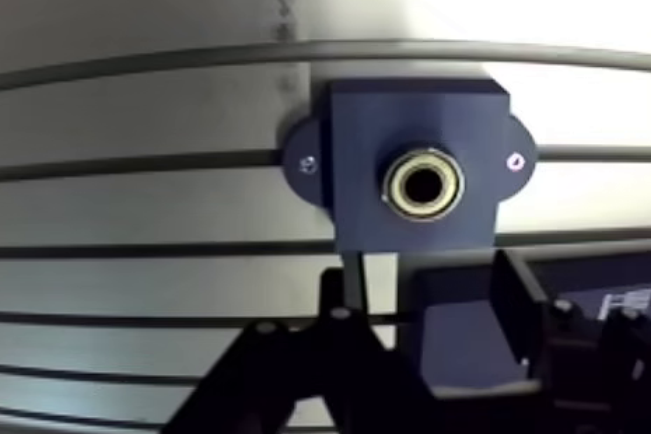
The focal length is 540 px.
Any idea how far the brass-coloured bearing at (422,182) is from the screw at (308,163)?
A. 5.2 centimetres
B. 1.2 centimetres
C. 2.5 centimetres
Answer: A
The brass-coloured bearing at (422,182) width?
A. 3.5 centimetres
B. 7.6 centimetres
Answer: A
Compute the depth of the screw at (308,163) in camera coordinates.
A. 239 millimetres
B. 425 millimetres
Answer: A
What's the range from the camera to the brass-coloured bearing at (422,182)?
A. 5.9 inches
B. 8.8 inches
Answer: B
